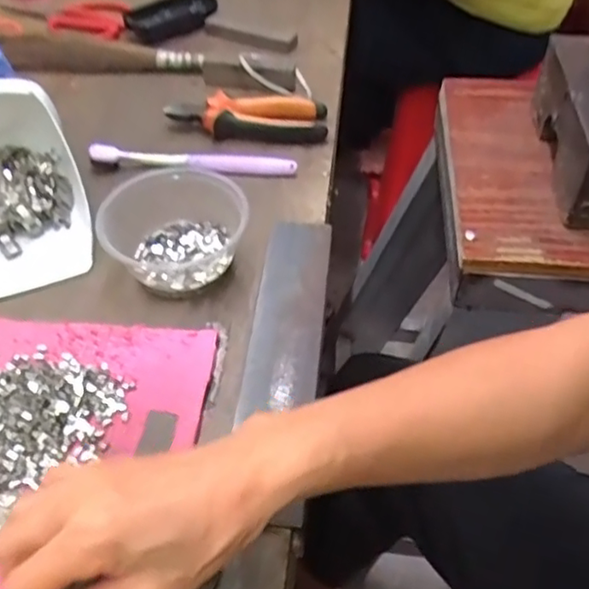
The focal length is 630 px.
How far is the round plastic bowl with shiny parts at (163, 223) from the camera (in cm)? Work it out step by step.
Edges: (95, 223), (247, 223)
Real size across the line of sight ≈ 11.3 cm
Apparent size = 247 − 95 = 152 px
Distance = focal length × real size / apparent size = 630 × 11.3 / 152 = 46.8 cm
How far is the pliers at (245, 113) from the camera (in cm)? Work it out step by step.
Edges: (163, 111), (324, 121)
Real size across the line of sight ≈ 15.6 cm
Apparent size = √((324 − 163)² + (121 − 111)²) = 161 px
Distance = focal length × real size / apparent size = 630 × 15.6 / 161 = 61.0 cm
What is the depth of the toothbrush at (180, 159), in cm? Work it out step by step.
Edges: (88, 153), (297, 169)
Real size across the line of sight ≈ 18.7 cm
Apparent size = √((297 − 88)² + (169 − 153)²) = 210 px
Distance = focal length × real size / apparent size = 630 × 18.7 / 210 = 56.1 cm
